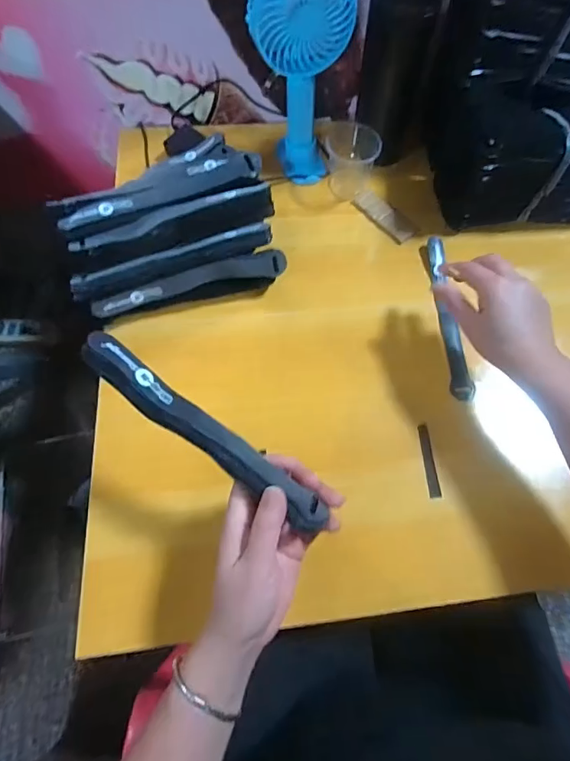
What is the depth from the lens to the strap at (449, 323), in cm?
49.7
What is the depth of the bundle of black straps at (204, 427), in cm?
29.8
